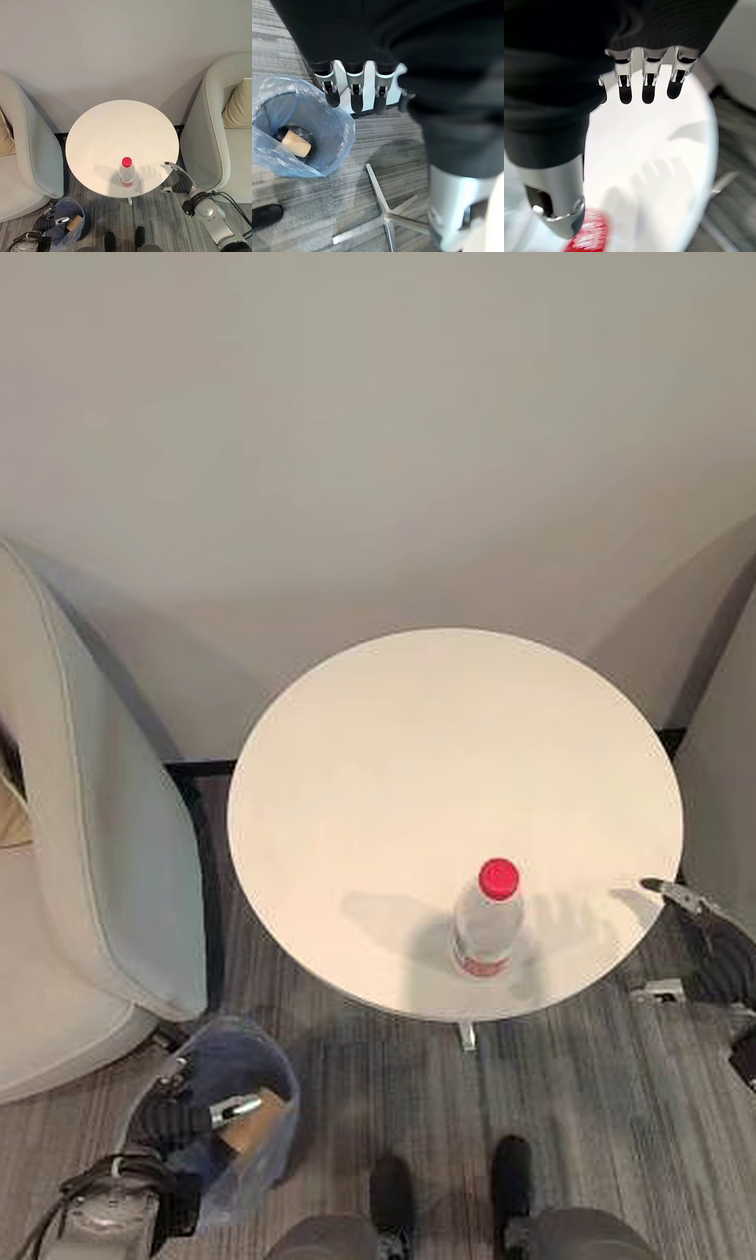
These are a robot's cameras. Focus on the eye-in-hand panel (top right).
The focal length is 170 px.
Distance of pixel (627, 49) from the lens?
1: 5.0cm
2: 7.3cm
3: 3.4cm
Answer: 2: 7.3cm
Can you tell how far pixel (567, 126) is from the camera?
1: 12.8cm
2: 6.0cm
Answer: 2: 6.0cm
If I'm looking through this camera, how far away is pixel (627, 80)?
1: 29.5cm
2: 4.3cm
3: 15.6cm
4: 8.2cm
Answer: 3: 15.6cm
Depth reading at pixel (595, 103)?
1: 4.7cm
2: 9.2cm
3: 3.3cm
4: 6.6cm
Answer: 4: 6.6cm
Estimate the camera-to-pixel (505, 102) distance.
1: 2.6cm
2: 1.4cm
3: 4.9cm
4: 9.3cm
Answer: 3: 4.9cm
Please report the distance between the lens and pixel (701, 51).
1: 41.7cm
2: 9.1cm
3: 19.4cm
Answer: 2: 9.1cm
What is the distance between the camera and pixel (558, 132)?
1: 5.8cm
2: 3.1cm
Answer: 1: 5.8cm
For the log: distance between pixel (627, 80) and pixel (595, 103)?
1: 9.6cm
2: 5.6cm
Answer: 1: 9.6cm
